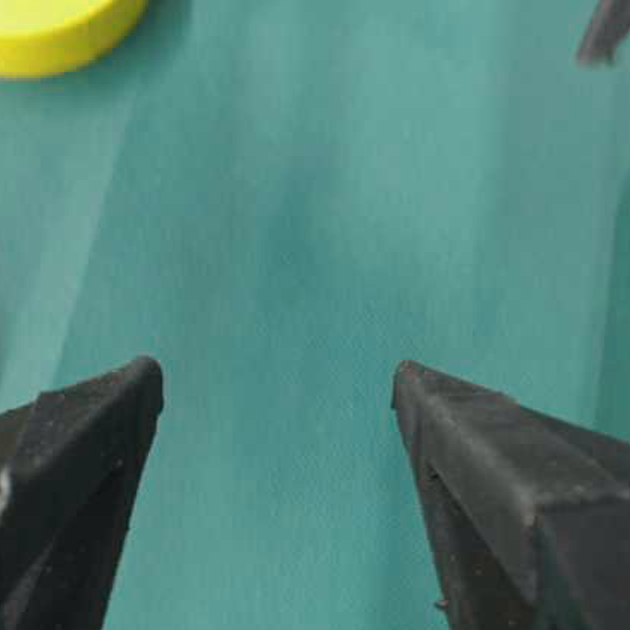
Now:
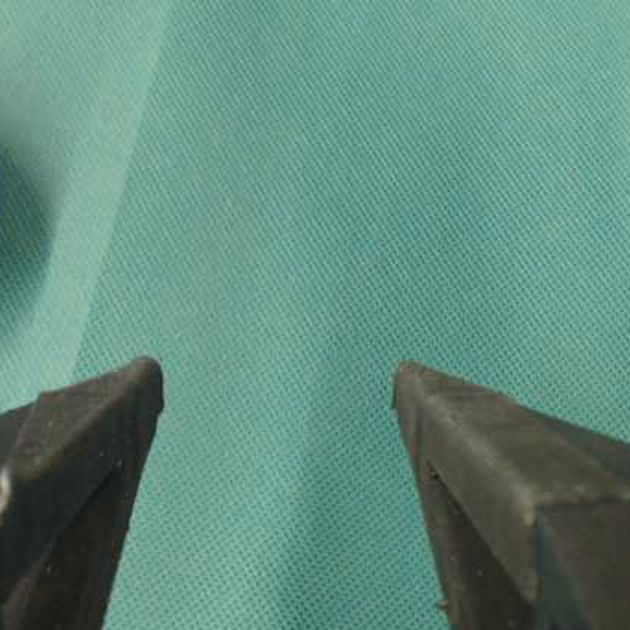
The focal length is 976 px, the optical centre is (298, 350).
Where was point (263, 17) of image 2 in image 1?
[189, 207]
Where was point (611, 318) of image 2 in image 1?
hidden
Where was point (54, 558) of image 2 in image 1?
on the gripper
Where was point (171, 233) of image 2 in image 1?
hidden
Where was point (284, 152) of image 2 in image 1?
[206, 329]
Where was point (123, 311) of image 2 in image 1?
hidden
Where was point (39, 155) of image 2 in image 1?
out of view
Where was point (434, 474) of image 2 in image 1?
on the gripper
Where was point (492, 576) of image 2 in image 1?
on the gripper
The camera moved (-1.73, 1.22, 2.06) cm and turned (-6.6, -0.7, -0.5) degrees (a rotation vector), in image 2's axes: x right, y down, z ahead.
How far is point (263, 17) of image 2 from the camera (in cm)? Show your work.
Same point in image 1: (189, 207)
Lens distortion: small
With the camera's turn undone = (189, 207) rotated by (6.6, 0.7, 0.5) degrees = (200, 89)
Disparity in y = 89 - 17 = 72 px
Pixels from centre = 89 - 350 = -261 px
Depth = (focal length * move down - pixels from centre * move ahead) / disparity = (976 * 1.22 - (-261) * 2.06) / 72 = (1190.72 - (-537.66)) / 72 = 1728.38 / 72 = 24.0 cm
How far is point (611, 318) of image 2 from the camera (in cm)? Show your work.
Same point in image 1: hidden, so can't triangulate
Depth ≈ 22.4 cm
